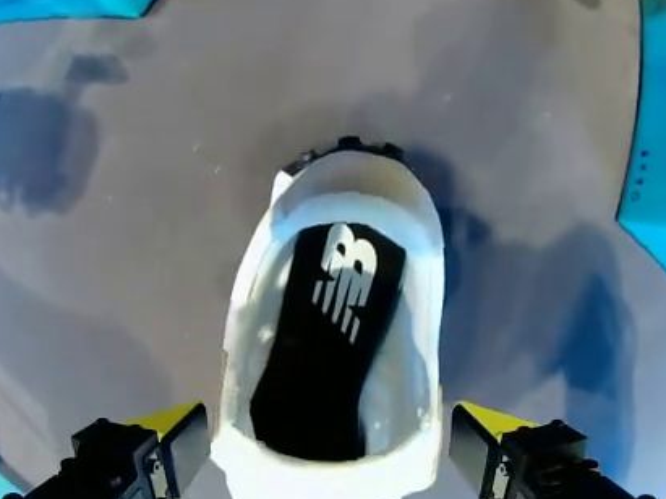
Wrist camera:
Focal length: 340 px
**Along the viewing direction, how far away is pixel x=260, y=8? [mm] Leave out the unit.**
191

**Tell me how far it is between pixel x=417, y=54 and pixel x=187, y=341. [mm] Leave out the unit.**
253

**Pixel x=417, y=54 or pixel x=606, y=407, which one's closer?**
pixel x=417, y=54

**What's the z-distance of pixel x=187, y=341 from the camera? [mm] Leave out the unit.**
220

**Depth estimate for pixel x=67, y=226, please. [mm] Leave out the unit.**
208

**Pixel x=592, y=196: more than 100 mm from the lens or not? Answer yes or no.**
yes

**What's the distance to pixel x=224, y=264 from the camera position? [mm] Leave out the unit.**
214

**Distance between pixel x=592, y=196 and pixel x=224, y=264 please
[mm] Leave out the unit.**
279

